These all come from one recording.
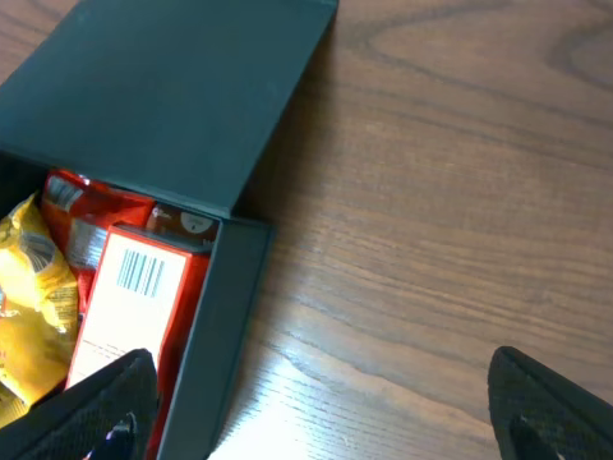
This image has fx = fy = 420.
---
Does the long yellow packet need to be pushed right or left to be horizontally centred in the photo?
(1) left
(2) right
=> 2
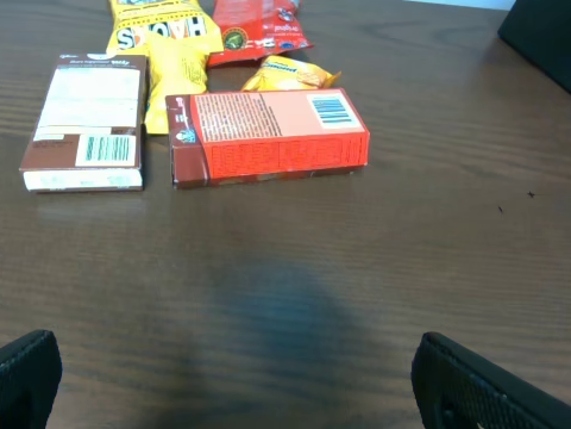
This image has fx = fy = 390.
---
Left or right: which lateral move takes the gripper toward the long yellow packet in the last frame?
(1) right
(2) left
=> 2
